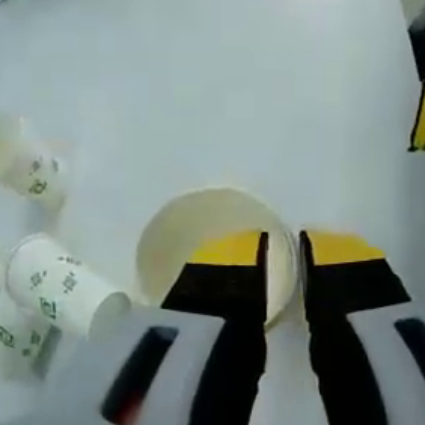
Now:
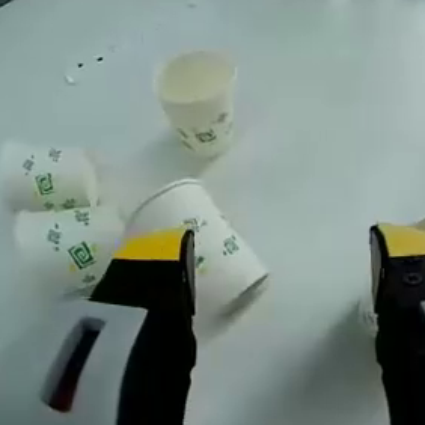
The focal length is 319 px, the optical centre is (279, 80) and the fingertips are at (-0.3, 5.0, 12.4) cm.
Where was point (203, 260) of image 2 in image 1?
[55, 304]
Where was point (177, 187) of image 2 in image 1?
[17, 251]
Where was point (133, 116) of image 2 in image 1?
out of view
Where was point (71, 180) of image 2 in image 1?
out of view
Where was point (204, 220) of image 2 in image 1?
[44, 270]
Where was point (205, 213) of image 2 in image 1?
[46, 262]
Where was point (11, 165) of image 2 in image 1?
out of view
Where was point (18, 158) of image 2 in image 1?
out of view
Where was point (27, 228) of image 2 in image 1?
out of view
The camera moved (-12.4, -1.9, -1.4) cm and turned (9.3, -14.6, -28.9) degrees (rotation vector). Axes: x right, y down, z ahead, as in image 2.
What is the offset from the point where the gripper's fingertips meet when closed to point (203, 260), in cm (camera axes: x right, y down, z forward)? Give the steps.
In image 1: (55, 304)
Lens distortion: too large to triangulate
Estimated depth ≈ 16.5 cm
Right of the camera ≈ -4.5 cm
Down from the camera ≈ 10.8 cm
Offset = (right, down, depth) − fingertips = (-4.5, 10.8, 16.5) − (-0.3, 5.0, 12.4) = (-4.2, 5.8, 4.1) cm
Between the fingers? no
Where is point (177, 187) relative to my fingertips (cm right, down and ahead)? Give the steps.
In image 1: (17, 251)
Lens distortion: too large to triangulate
Estimated depth ≈ 19.6 cm
Right of the camera ≈ -6.8 cm
Down from the camera ≈ 7.2 cm
Offset = (right, down, depth) − fingertips = (-6.8, 7.2, 19.6) − (-0.3, 5.0, 12.4) = (-6.5, 2.2, 7.2) cm
Between the fingers? no
